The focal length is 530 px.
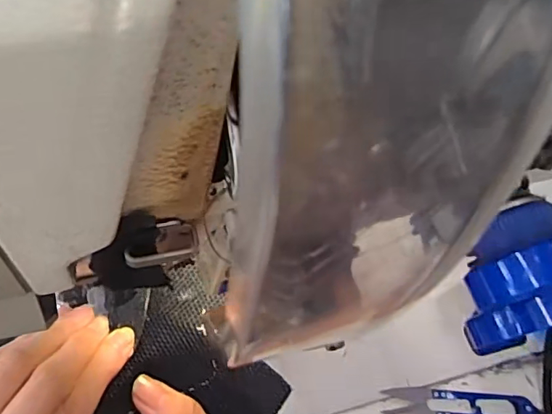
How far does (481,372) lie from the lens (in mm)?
485

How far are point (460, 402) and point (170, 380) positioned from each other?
0.987ft

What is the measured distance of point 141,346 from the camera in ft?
0.823

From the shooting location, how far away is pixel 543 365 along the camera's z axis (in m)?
0.492

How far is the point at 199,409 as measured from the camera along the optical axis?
0.818ft

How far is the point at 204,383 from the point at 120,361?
0.141 ft

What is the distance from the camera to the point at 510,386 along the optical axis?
18.93 inches

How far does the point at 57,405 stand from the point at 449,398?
355 millimetres

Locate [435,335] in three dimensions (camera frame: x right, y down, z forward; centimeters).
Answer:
(13.7, 11.4, 49.6)

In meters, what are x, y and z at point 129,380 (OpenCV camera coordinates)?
(-0.072, 0.084, 0.249)

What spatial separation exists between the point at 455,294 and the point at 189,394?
1.048 feet

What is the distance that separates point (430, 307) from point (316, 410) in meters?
0.143

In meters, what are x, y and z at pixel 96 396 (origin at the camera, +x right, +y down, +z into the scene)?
(-0.077, 0.082, 0.219)

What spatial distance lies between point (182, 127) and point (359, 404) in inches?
15.84

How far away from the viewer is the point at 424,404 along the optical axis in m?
0.457

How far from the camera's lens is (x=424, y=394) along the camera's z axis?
1.514 ft

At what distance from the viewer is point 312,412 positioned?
1.434ft

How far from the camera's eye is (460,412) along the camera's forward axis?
18.00 inches
